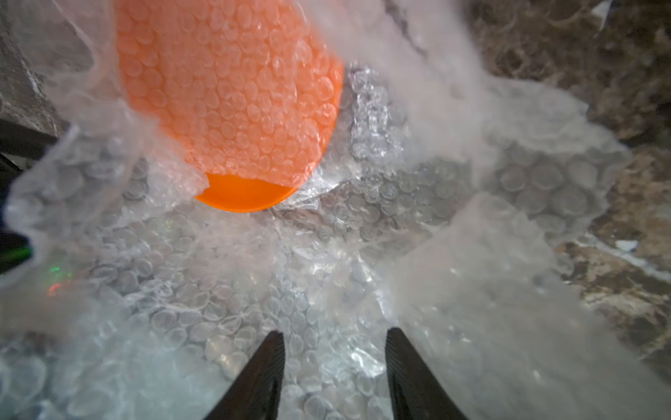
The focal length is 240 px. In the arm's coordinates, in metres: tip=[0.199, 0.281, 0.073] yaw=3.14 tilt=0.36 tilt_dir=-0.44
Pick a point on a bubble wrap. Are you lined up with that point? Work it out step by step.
Bubble wrap: at (425, 222)
Spot straight below the gripper: (367, 261)
Offset right in the picture: about 0.032 m
Offset up in the picture: about 0.030 m
Picture right, in the arm's axes = (cos(yaw), sin(yaw)) = (cos(3.14), sin(3.14)) = (-1.000, 0.002)
Picture up, in the arm's axes = (-sin(yaw), cos(yaw)) = (-0.002, -1.000)
Move = offset right * picture right + offset up * picture up = 0.032 * (-1.000, 0.002) + 0.030 * (-0.002, -1.000) = (-0.032, -0.030) m
Goal = tip + move = (0.199, 0.281) + (-0.032, -0.030) = (0.167, 0.251) m
Length of the move = sqrt((-0.032)^2 + (-0.030)^2) = 0.044 m
Lined up (within 0.02 m)? 0.044 >= 0.02, so no
